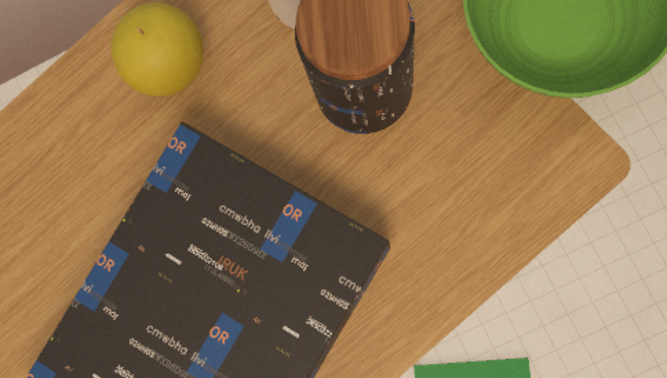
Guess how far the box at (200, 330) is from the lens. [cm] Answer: 58 cm
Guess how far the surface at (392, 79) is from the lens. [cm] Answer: 53 cm
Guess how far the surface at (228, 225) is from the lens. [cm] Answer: 59 cm
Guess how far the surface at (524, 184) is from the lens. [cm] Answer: 63 cm
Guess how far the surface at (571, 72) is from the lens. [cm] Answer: 63 cm
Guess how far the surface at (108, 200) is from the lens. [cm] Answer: 66 cm
